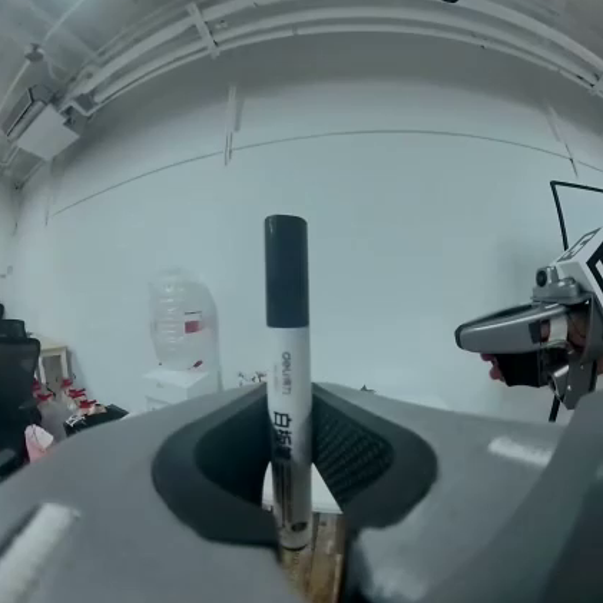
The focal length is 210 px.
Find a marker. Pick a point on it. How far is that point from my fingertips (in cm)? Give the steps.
Where the fingertips would meet: at (299, 374), depth: about 11.0 cm
Marker: at (284, 231), depth: about 8.3 cm
Forward = object depth - fingertip depth = 8.3 - 11.0 = -2.7 cm
Right of the fingertips: about -0.8 cm
Down from the fingertips: about -7.0 cm
Distance = sqrt(forward^2 + right^2 + down^2) = sqrt((-2.7)^2 + (-0.8)^2 + (-7.0)^2) = 7.5 cm
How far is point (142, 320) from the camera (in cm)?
127.2
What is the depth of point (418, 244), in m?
0.940
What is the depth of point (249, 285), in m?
1.116
